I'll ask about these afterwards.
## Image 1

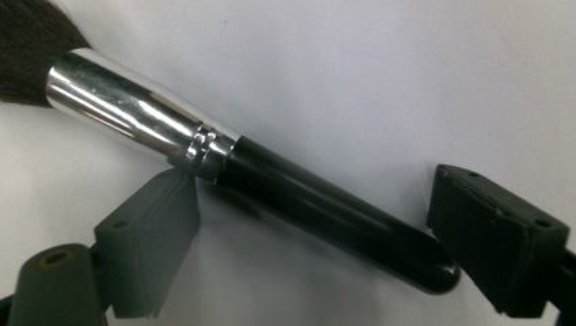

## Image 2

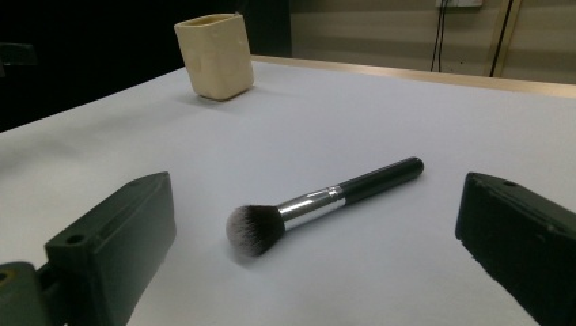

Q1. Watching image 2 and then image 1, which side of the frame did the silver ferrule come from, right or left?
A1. Right.

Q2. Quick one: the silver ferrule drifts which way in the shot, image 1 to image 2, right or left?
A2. Right.

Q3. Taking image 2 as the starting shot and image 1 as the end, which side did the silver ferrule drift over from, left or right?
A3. Right.

